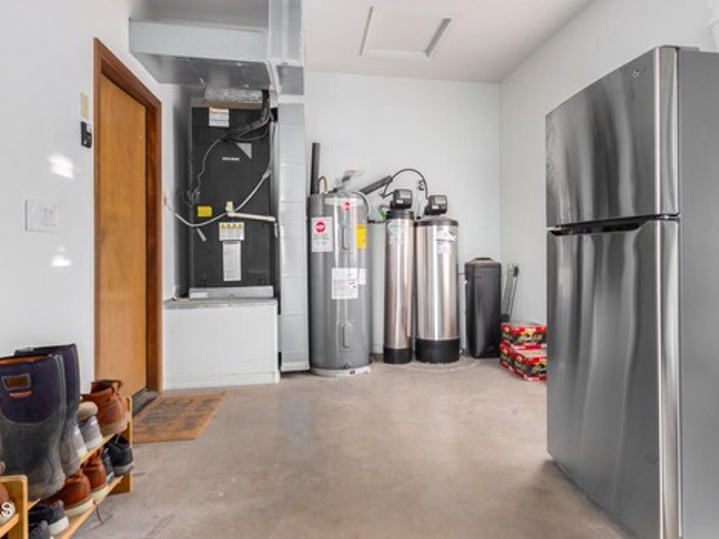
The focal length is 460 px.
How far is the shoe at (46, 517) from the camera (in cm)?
136.8
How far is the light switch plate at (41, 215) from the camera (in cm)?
178.0
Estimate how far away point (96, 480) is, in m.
1.622
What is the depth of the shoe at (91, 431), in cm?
158.7
